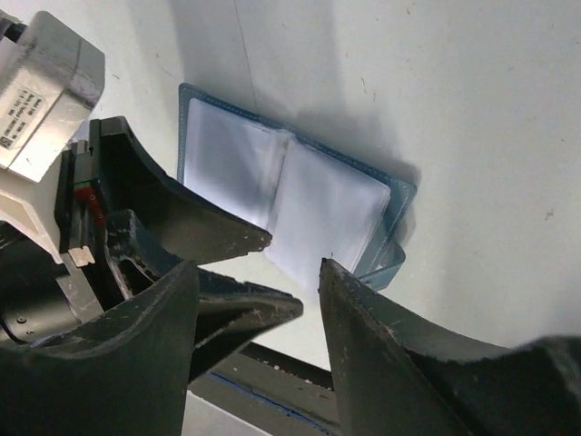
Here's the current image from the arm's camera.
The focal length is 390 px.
* **farthest of the spot at (8, 183) and the spot at (477, 252):** spot at (477, 252)
* **depth of the spot at (304, 145) (inches):** 8.9
* **the spot at (132, 228) camera distance (inches):** 5.8
* **the spot at (157, 192) vs the spot at (184, 182) closest:** spot at (157, 192)
* **the spot at (357, 54) range from camera (inches):** 7.6
* **direct distance the spot at (8, 183)–the spot at (357, 54) (inches):** 6.3
